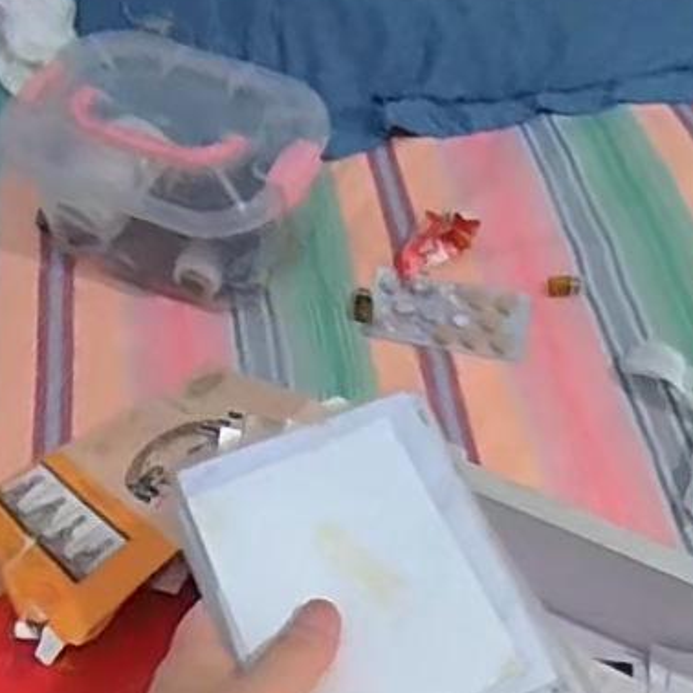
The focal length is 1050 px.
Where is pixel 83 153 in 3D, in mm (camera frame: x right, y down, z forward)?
(-172, -126, 724)

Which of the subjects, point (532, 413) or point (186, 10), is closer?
point (532, 413)

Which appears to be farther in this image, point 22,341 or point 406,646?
point 22,341

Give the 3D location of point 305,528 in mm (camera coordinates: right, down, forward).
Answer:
(-16, 71, 410)

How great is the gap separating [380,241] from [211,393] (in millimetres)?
197

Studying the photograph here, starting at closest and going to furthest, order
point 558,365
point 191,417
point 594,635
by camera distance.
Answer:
point 594,635
point 191,417
point 558,365

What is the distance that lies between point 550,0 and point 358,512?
607 mm

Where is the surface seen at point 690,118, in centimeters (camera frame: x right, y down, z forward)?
(28.0, -18.6, 85.9)

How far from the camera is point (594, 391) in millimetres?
675

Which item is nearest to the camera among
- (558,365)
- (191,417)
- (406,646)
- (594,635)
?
(406,646)

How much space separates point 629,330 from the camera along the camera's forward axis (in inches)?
27.58

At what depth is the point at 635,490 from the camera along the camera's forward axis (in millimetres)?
619

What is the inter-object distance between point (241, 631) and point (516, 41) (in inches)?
24.43

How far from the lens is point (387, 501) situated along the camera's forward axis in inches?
16.16

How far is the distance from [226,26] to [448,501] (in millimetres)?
540

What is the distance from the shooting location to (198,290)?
0.728m

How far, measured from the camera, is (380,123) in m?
0.852

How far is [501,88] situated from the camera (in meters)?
0.867

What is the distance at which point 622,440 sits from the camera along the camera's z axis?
646 millimetres

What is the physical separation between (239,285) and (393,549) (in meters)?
0.361

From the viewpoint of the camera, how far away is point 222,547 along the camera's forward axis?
0.411 metres

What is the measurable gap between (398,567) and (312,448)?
6.8 cm

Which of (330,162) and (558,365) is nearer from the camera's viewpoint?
(558,365)
